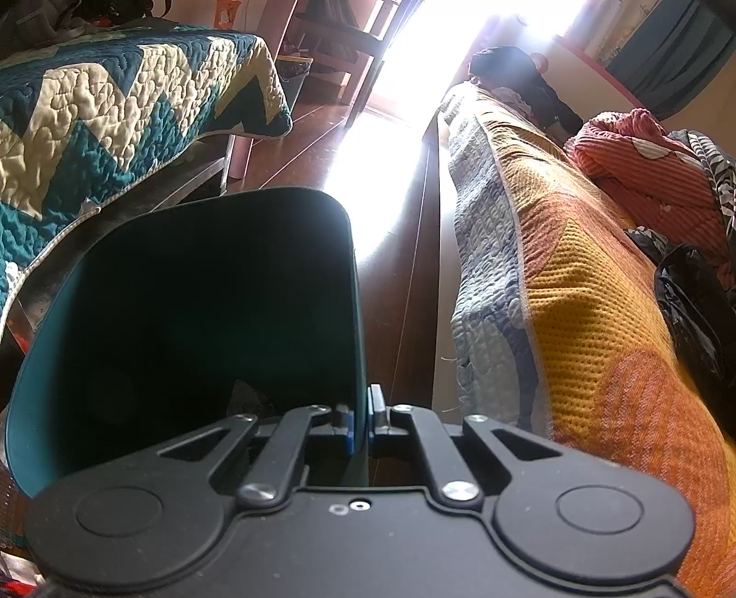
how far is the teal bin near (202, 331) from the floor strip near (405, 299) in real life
Looks like 0.498 m.

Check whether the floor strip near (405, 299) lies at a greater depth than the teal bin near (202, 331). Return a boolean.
True

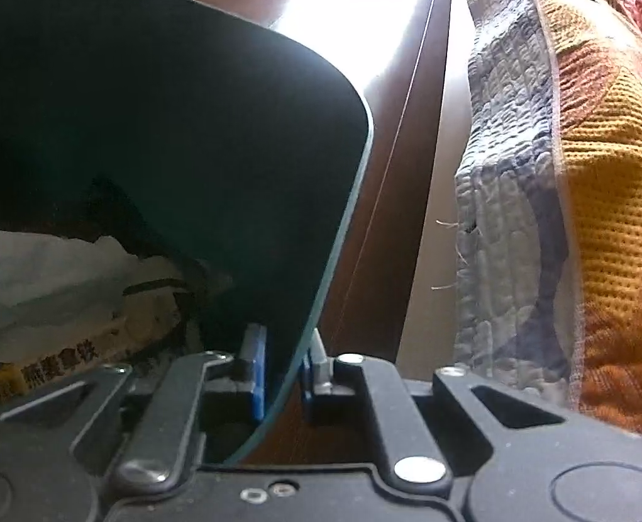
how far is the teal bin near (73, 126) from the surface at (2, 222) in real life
Looks like 0.077 m.

